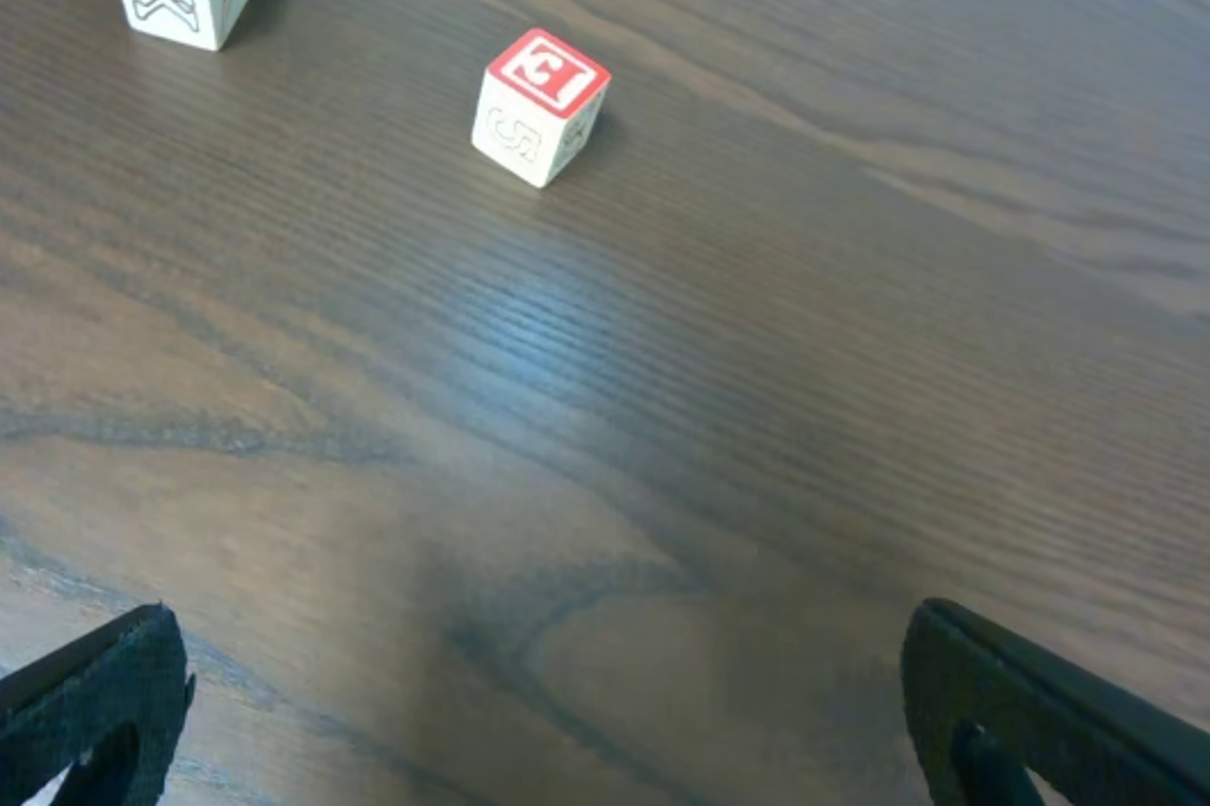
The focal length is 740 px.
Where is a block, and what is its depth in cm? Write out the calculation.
Pixel: (546, 85)
Endpoints: (499, 163), (573, 48)
Apparent span = √((573 − 499)² + (163 − 48)²) = 137 px
Actual span ≈ 4.1 cm
Distance = focal length × actual span ÷ apparent span = 740 × 4.1 ÷ 137 = 22.1 cm
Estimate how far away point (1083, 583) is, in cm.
22.2
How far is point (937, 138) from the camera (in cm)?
30.0
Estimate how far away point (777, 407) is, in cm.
22.5
